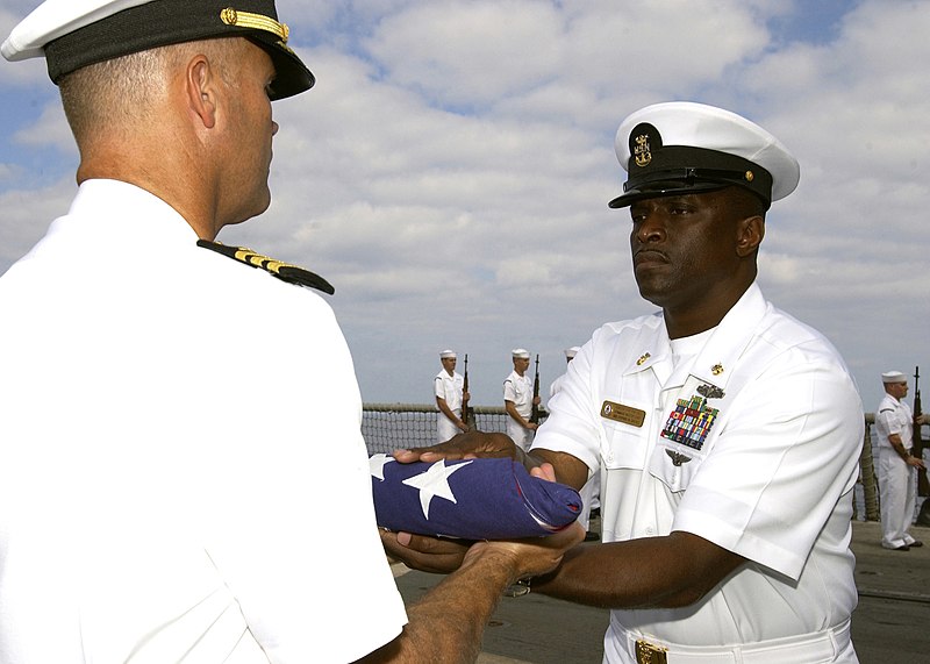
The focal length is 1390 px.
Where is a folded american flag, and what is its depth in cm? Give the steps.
Position in the image: (469, 499)
Opposite edges: (373, 490), (580, 508)
Span in pixels = sqrt((580 - 373)**2 + (508 - 490)**2) = 208 px
True span ~ 29.3 cm
Distance from the camera = focal length * true span / span in pixels = 1390 * 29.3 / 208 = 195.8 cm
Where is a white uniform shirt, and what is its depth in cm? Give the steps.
Position in the image: (729, 466)
Opposite edges: (638, 320), (816, 630)
Span in pixels = sqrt((816 - 638)**2 + (630 - 320)**2) = 357 px
True span ~ 58.2 cm
Distance from the camera = focal length * true span / span in pixels = 1390 * 58.2 / 357 = 226.6 cm
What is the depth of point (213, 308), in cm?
150.8
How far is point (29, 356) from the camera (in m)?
1.485
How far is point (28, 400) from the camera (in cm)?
147.8
